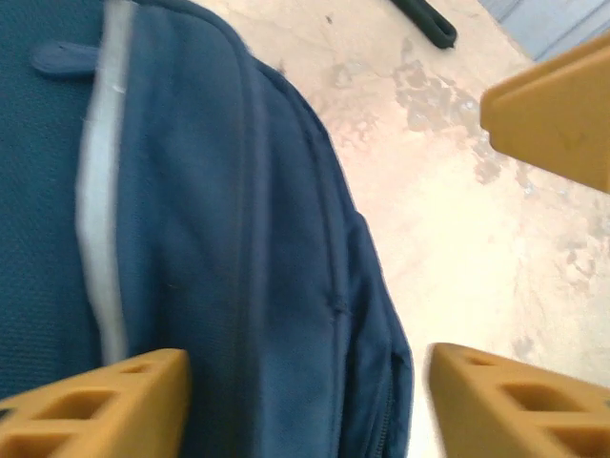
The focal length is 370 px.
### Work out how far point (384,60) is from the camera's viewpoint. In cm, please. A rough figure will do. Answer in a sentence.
The depth of point (384,60) is 37 cm.

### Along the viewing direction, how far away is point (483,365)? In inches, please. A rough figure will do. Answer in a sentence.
Point (483,365) sits 3 in from the camera.

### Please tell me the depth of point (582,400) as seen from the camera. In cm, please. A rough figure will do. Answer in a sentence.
Point (582,400) lies at roughly 6 cm from the camera.

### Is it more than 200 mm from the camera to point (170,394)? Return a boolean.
False

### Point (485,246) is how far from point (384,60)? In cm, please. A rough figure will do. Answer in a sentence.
A straight line from point (384,60) to point (485,246) would be 20 cm long.

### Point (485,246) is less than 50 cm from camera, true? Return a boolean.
True

